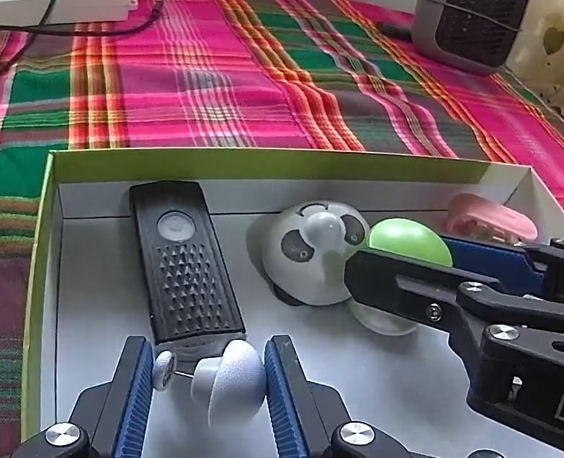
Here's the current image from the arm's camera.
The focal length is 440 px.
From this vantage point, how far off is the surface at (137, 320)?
~14.2 centimeters
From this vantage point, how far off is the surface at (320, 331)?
~15.9 centimeters
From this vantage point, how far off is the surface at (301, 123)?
~25.2 centimeters
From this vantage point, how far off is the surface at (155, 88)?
~23.9 centimeters
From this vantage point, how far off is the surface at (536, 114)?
~39.8 centimeters
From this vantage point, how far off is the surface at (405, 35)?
~42.2 centimeters
